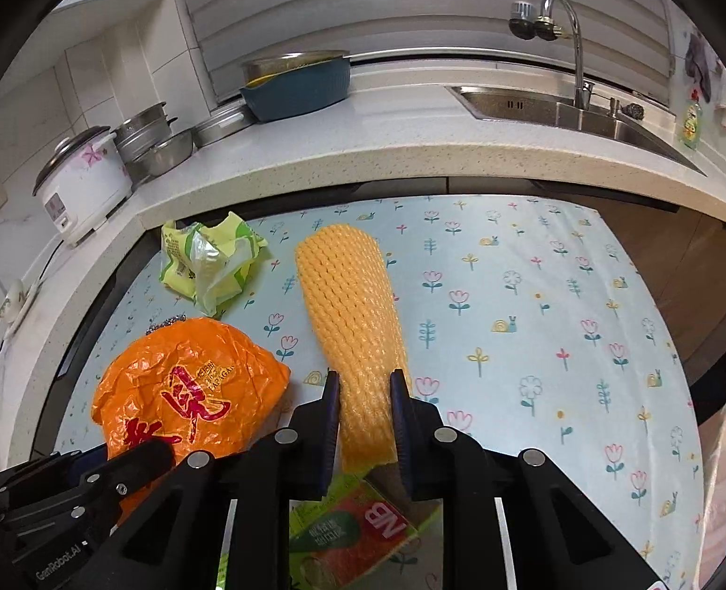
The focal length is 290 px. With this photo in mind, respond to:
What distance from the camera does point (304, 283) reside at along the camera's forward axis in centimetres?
16.0

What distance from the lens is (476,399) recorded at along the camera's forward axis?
15.9 centimetres

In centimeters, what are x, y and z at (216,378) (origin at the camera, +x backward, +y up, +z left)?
(-12.9, -4.1, 7.4)

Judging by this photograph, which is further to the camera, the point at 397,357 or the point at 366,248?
the point at 366,248

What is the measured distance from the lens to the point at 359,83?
664 mm

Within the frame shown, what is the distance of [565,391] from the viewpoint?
5.73 inches

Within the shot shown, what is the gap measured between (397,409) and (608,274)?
247mm

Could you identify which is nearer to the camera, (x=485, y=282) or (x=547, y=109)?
(x=485, y=282)

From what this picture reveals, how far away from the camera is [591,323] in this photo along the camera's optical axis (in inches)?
6.75

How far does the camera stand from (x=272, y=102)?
0.519 meters

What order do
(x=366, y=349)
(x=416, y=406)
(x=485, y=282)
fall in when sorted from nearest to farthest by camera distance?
(x=416, y=406), (x=366, y=349), (x=485, y=282)

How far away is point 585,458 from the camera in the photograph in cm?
11.3

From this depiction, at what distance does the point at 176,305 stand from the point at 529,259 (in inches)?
14.70

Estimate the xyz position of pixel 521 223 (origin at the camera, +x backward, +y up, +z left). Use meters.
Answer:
(-0.264, 0.076, -0.164)

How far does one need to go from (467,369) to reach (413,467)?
0.120 m

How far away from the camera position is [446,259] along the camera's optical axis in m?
0.247

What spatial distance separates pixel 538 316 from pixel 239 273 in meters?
0.270

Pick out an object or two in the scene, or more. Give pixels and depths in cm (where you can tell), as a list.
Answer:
- sink (575, 111): 50.6 cm
- flowered mat (528, 322): 18.7 cm
- blue basin (294, 88): 48.9 cm
- yellow foam net sleeve (350, 313)
- rice cooker (83, 181)
- white counter (364, 149): 29.7 cm
